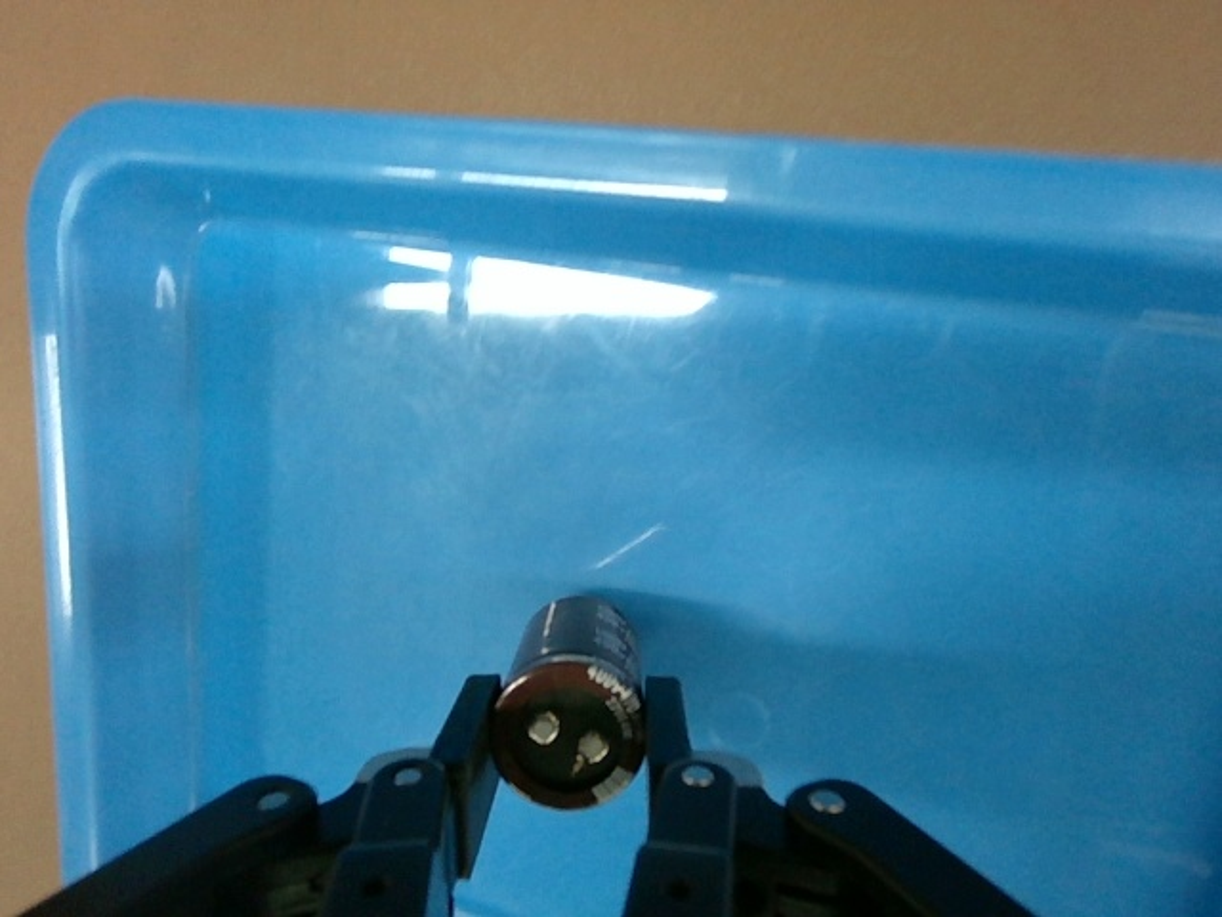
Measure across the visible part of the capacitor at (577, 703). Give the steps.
True size ≈ 2.8 cm
Edge pixels: (495, 703), (642, 703)
Size in pixels = 642 - 495 = 147 px
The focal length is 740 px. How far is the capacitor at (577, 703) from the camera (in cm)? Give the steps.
Depth = focal length × true size / size in pixels = 740 × 2.8 / 147 = 14.1 cm
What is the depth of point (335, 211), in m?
0.18
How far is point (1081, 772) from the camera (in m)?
0.17
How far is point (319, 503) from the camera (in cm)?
21.0
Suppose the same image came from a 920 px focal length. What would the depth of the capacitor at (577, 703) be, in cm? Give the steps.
Depth = focal length × true size / size in pixels = 920 × 2.8 / 147 = 17.5 cm
